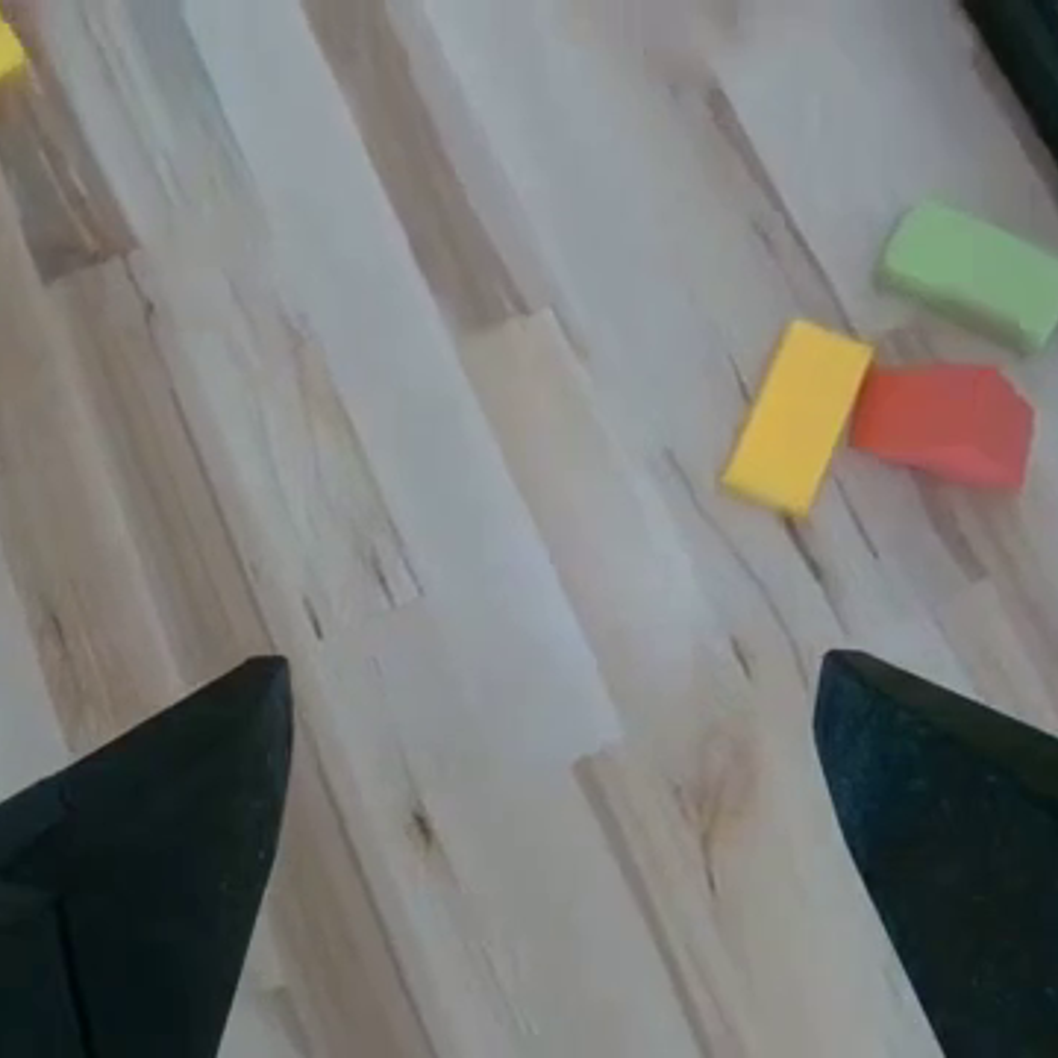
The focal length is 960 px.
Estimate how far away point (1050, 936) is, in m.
0.07
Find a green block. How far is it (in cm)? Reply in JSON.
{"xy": [983, 271], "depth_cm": 32.1}
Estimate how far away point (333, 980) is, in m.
0.30
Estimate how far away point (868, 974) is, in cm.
29.5
